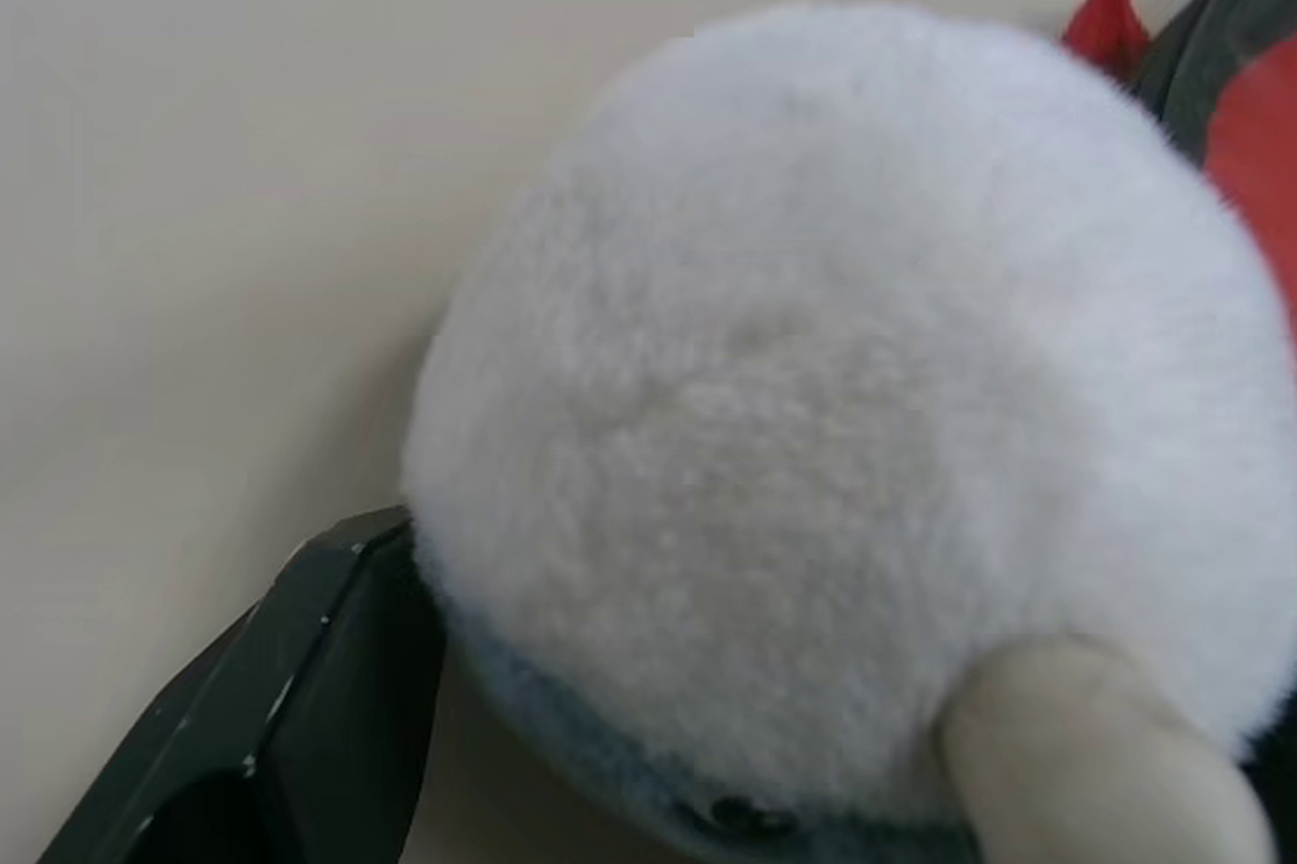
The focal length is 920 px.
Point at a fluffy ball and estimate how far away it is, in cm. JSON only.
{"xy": [855, 471], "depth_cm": 5.7}
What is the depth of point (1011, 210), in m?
0.062
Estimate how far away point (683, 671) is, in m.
0.060
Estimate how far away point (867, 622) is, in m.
0.057
